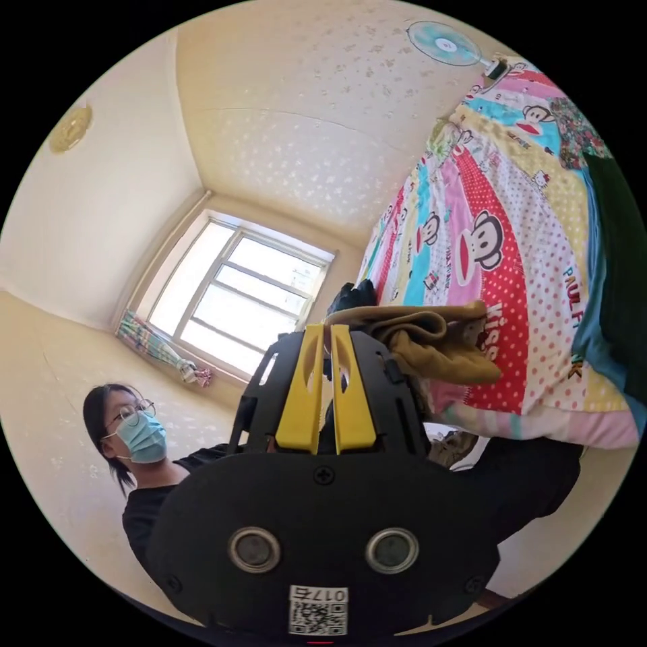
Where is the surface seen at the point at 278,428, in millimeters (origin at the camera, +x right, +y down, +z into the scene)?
(-17, 36, 63)

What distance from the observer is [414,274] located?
2.116 ft

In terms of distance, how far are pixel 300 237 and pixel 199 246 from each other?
145.9 cm

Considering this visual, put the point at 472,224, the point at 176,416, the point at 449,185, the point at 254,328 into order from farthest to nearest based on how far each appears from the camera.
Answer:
the point at 254,328 → the point at 176,416 → the point at 449,185 → the point at 472,224

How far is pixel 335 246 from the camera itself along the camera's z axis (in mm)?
2179

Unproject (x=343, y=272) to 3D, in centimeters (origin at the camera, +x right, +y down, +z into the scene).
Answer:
(21.8, -66.2, 212.1)

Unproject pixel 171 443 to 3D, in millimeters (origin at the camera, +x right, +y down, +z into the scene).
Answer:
(-797, 592, 680)

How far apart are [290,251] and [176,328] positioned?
68.09 inches

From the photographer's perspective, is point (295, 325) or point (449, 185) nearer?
point (449, 185)

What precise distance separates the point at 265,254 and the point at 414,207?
6.313ft

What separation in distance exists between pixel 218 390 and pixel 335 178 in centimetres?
234.0

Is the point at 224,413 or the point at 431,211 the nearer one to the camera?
the point at 431,211

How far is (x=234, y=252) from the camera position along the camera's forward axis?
2208 mm

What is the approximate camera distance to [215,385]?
166.5cm

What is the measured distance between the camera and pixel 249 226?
2.16 meters

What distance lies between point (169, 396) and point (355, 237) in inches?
99.56

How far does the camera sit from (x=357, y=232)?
202.9 centimetres

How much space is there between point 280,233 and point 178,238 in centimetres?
139.8

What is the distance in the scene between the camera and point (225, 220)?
85.36 inches

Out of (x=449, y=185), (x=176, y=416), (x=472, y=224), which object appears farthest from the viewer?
(x=176, y=416)

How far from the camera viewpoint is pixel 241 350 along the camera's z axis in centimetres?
196.3

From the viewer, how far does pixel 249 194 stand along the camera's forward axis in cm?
194.2

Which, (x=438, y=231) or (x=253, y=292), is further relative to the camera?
(x=253, y=292)
